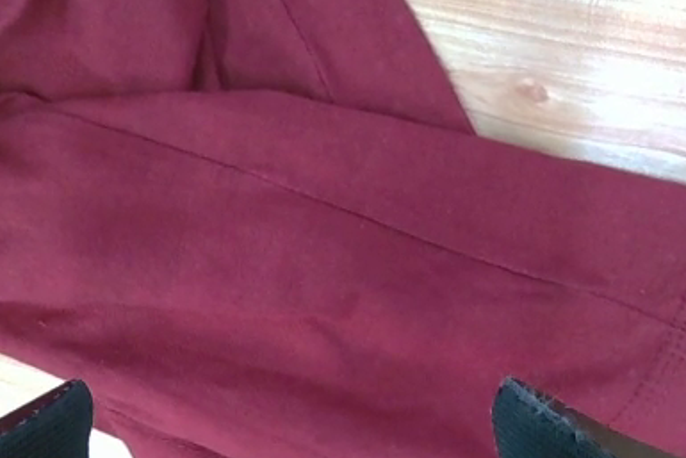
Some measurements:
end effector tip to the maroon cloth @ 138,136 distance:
0.105 metres
